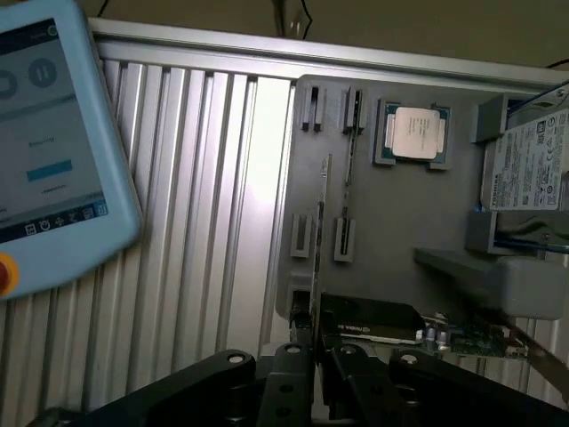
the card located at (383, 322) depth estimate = 24 cm.
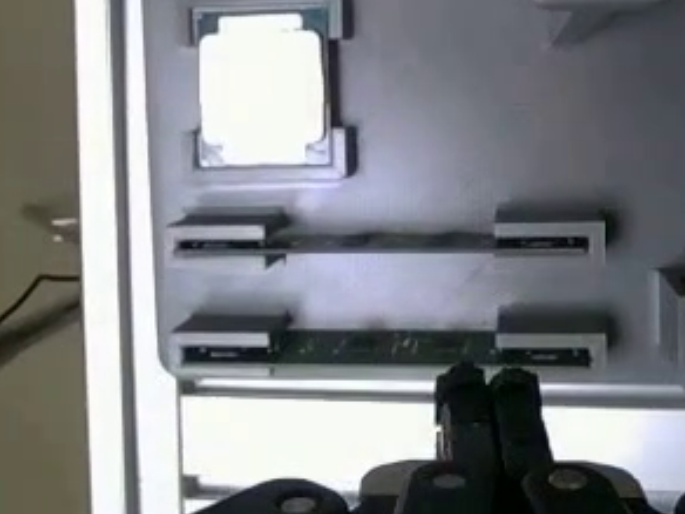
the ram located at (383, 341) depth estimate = 32 cm.
